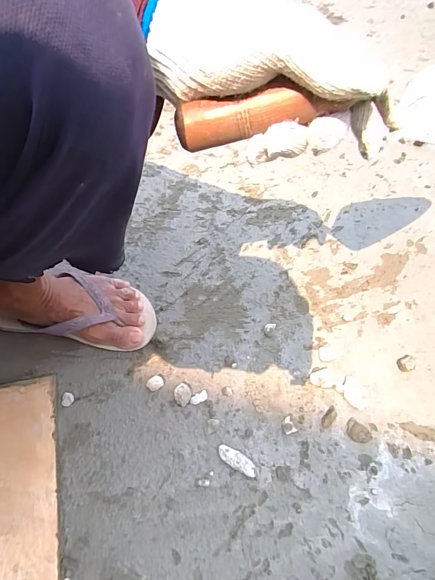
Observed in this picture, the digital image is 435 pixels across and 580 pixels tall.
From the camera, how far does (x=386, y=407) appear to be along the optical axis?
0.434 meters

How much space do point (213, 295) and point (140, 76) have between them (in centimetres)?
37.0

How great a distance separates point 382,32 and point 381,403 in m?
0.807

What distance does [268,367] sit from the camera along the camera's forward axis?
0.464 meters

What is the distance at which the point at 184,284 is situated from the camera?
1.702ft

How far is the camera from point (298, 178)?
0.588 m

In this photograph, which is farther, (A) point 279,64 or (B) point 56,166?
(A) point 279,64

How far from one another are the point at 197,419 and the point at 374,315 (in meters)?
0.282

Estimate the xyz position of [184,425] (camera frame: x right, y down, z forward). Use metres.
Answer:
(-0.042, 0.174, 0.438)

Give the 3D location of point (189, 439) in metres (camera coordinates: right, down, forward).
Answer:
(-0.035, 0.189, 0.431)

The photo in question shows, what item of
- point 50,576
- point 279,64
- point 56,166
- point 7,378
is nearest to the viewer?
point 56,166

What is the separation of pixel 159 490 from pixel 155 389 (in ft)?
0.386

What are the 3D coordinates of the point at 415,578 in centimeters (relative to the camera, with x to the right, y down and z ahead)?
(20.9, 30.5, 36.0)

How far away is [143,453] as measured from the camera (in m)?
0.426

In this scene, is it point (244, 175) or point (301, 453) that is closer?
point (301, 453)

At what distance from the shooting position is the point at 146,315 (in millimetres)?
487

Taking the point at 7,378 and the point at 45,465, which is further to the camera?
the point at 7,378

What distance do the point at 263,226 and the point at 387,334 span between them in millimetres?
244

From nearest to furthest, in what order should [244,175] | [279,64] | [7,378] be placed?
[279,64] → [7,378] → [244,175]

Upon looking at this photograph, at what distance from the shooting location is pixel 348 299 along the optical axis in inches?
19.47

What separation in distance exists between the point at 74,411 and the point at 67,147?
0.396 m

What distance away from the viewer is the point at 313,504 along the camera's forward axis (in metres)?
0.395

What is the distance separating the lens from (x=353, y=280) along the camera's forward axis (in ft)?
1.661
